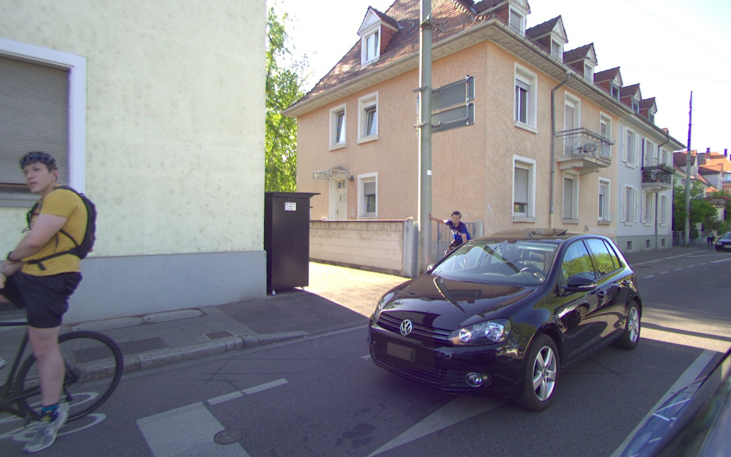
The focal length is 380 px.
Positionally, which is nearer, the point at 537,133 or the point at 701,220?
the point at 537,133

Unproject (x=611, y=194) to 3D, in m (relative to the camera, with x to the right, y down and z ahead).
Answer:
(12.69, -1.69, 19.85)

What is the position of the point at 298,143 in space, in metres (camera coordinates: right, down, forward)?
(-3.72, -4.48, 20.85)

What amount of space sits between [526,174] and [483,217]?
11.1 feet

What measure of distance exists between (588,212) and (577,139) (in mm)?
3272

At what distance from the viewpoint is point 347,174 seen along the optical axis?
17.4 meters

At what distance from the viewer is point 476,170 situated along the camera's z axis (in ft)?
40.7

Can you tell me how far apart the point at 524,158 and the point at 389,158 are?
199 inches

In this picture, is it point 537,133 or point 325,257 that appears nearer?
point 325,257

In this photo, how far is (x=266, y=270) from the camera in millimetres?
7173

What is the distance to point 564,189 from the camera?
15.9m

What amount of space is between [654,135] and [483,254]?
2658 cm

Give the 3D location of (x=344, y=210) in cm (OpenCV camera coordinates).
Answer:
(-105, -85, 1837)

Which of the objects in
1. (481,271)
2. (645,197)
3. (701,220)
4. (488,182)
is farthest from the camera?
(701,220)

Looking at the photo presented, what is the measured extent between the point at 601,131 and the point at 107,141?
66.3ft

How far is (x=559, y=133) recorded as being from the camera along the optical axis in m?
15.5

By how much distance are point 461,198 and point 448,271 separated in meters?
8.69

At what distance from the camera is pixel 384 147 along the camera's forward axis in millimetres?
15635

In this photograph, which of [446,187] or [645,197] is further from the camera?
[645,197]

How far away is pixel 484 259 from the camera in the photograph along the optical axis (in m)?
5.36

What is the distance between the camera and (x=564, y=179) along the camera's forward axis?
16.0 metres

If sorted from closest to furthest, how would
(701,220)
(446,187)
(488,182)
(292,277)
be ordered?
(292,277) → (488,182) → (446,187) → (701,220)

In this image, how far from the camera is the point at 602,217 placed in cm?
1877
